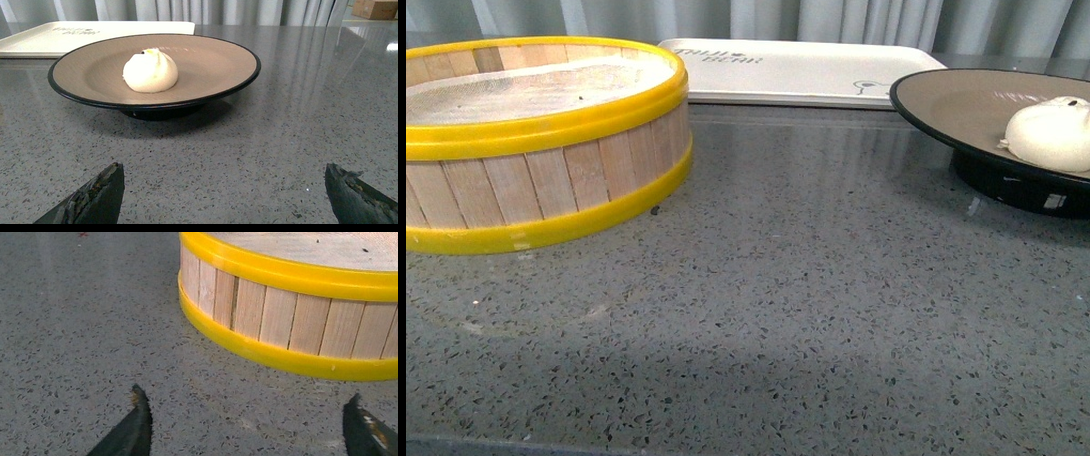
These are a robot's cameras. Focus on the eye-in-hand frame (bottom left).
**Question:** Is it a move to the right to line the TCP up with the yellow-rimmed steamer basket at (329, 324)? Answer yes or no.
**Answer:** yes

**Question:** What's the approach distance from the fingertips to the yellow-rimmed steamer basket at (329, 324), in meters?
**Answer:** roughly 0.098 m

